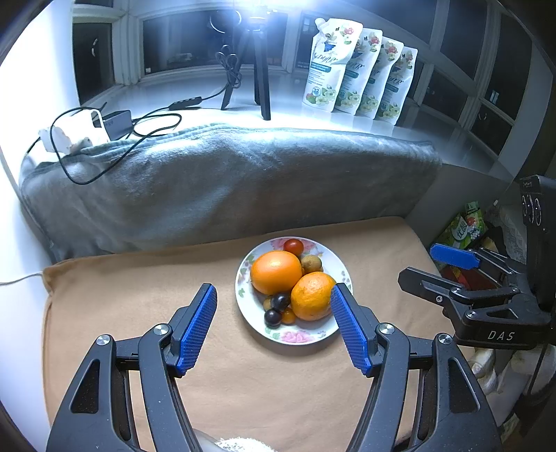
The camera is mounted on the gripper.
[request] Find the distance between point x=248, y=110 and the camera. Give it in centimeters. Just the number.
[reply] 34.9
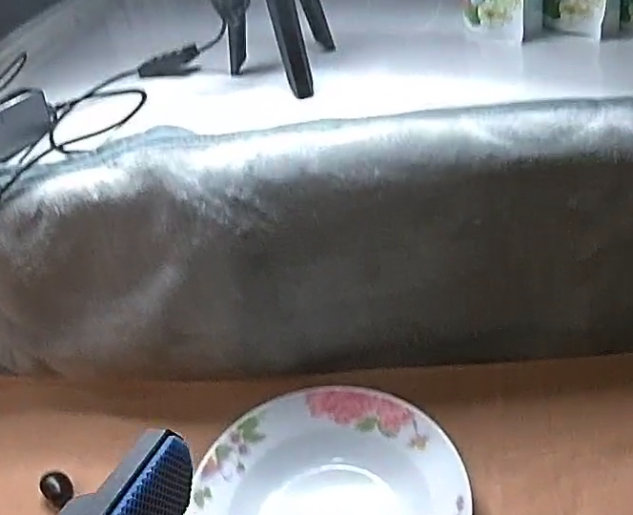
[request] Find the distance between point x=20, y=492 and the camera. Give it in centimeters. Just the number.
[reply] 41.7
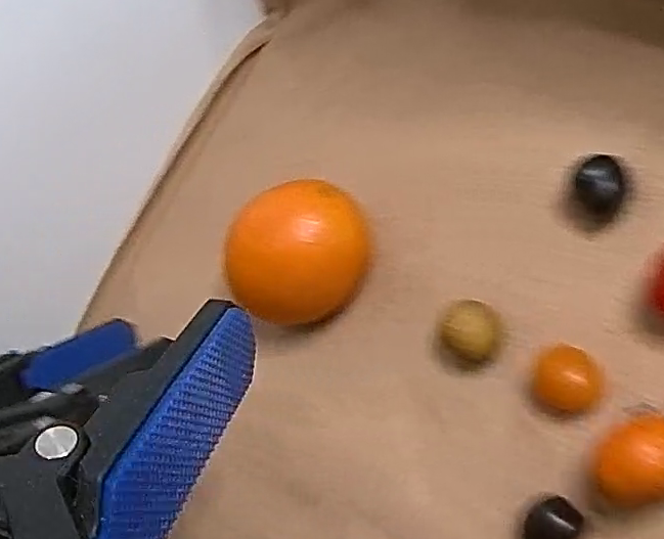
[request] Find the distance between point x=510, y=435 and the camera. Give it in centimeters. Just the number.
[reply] 23.2
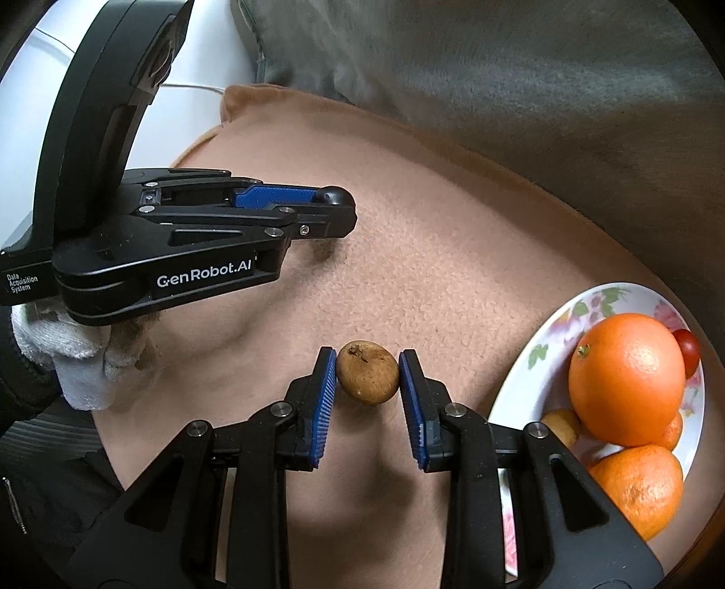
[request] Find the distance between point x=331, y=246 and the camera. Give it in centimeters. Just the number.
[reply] 19.2
